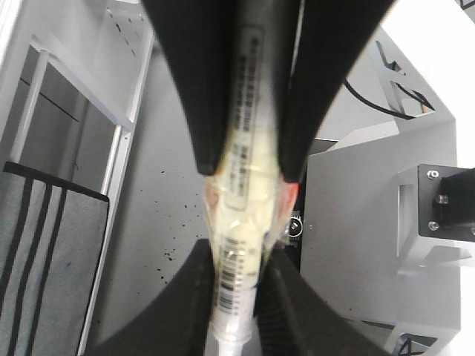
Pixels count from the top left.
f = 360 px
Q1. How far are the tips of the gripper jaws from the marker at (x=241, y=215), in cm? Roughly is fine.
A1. 3 cm

